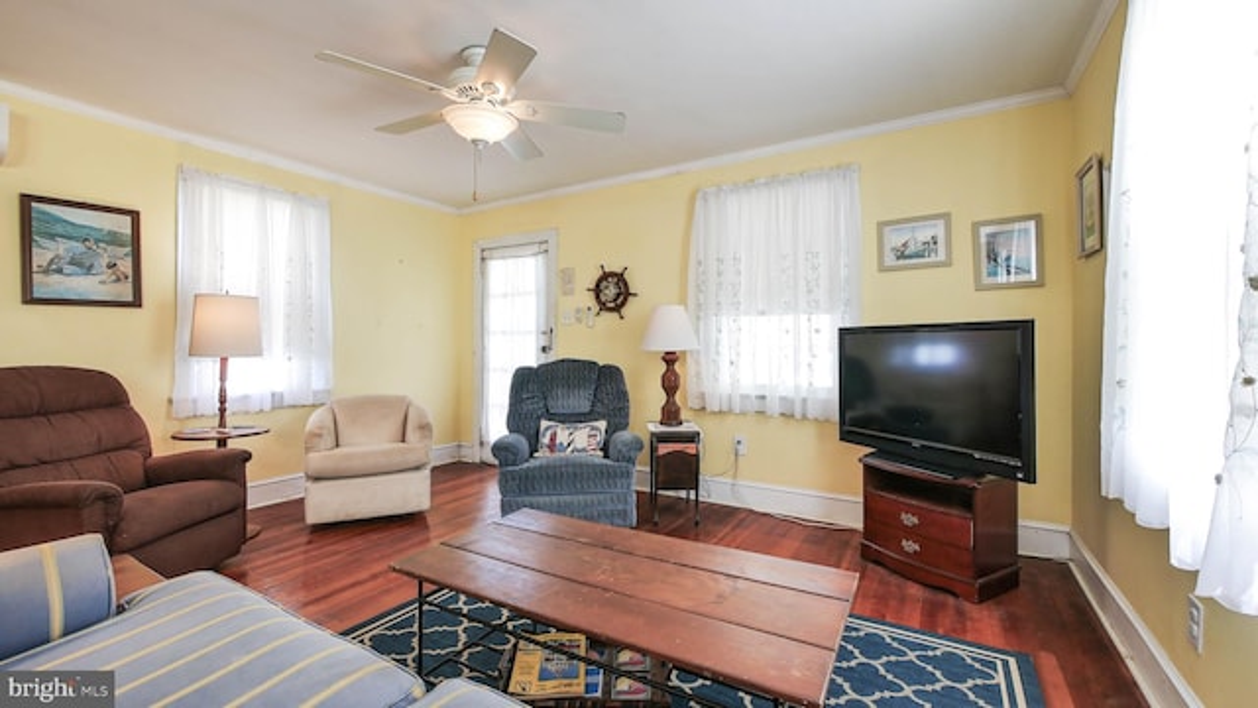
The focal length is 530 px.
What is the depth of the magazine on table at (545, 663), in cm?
158.6
